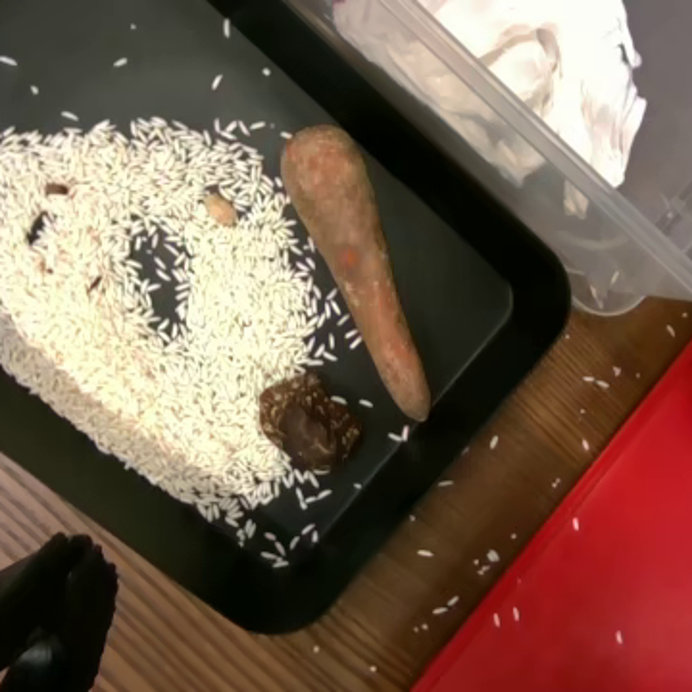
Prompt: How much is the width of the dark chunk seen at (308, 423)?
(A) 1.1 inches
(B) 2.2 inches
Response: (A)

